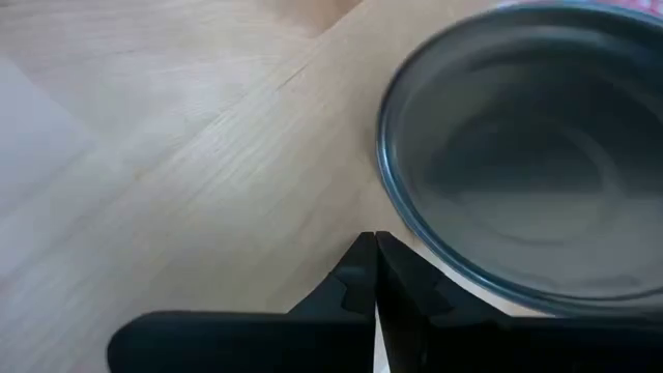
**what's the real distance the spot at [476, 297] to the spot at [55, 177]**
approximately 85 mm

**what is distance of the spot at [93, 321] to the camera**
approximately 66 mm

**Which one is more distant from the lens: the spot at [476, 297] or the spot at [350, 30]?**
the spot at [350, 30]

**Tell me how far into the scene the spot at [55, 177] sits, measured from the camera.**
approximately 65 mm

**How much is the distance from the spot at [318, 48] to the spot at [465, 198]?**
approximately 68 mm

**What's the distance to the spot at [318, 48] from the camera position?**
approximately 103 mm

